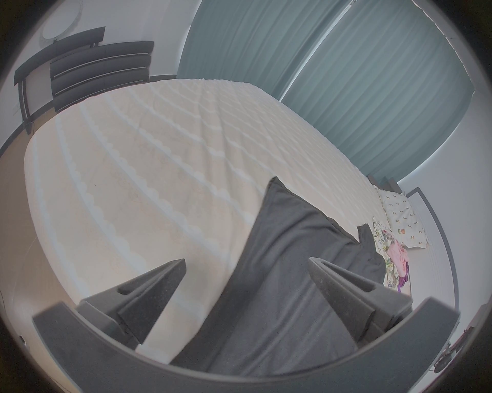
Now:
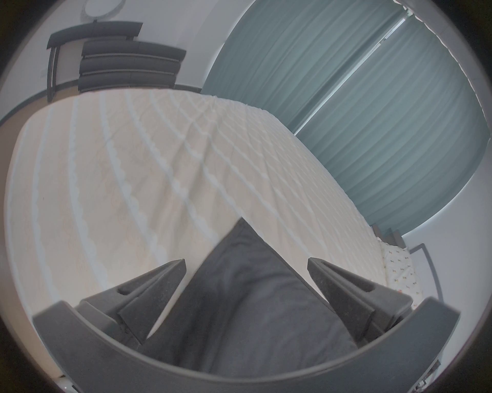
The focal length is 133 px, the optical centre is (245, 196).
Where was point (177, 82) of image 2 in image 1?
[150, 74]
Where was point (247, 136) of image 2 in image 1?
[244, 109]
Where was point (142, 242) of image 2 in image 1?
[206, 191]
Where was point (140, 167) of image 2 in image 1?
[179, 143]
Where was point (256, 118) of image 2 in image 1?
[244, 92]
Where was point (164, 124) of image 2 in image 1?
[177, 109]
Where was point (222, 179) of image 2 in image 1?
[241, 143]
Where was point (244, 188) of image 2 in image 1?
[258, 148]
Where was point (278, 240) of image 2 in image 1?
[293, 181]
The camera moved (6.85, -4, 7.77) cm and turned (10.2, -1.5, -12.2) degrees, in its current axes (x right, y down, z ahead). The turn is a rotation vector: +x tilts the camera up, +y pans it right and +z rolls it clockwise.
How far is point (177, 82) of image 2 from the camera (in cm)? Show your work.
Match in image 1: (150, 74)
Lens distortion: too large to triangulate
Depth ≈ 131.1 cm
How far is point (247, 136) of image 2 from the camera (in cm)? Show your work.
Match in image 1: (244, 109)
Lens distortion: too large to triangulate
Depth ≈ 46.7 cm
